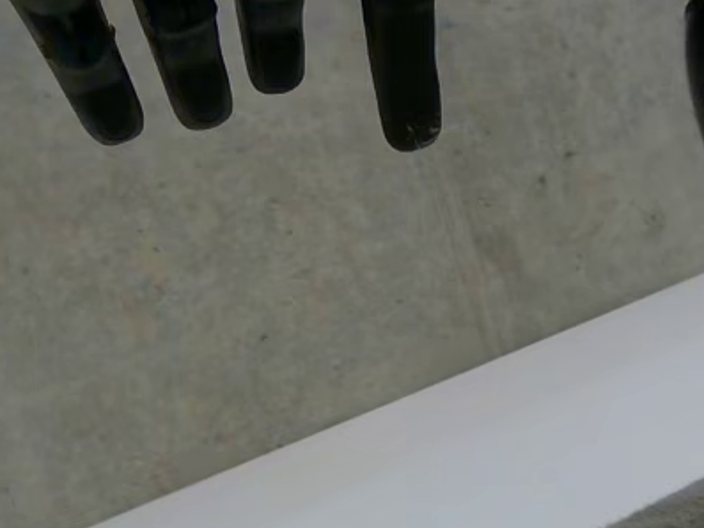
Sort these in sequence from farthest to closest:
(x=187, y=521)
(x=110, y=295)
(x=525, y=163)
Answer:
(x=525, y=163)
(x=110, y=295)
(x=187, y=521)

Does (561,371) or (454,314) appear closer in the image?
(561,371)

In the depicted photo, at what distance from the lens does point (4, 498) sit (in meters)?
0.58

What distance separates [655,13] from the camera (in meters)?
0.71

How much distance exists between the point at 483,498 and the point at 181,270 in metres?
0.33

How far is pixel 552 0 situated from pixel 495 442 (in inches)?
17.52

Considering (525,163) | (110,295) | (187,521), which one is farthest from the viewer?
(525,163)

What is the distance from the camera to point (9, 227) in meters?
0.58

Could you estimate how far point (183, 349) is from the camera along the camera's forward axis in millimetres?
610

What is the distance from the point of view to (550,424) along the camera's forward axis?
47.3 centimetres

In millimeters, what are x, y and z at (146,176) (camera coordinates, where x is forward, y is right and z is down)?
(602, -170, -72)

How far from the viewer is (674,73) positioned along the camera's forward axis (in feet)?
2.35

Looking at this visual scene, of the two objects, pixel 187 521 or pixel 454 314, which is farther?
pixel 454 314

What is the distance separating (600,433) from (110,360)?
0.40 meters

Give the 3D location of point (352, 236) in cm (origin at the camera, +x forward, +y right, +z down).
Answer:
(64.1, 0.1, -2.4)

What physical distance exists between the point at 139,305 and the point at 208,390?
9.3 centimetres

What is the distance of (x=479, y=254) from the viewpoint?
0.67 meters

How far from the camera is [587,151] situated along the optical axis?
69.4 centimetres

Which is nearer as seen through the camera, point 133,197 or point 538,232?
point 133,197

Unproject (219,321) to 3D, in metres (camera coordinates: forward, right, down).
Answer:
(0.616, -0.115, 0.051)

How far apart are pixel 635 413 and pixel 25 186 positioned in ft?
1.63

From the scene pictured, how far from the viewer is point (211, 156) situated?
0.61 m

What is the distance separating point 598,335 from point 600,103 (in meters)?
0.24
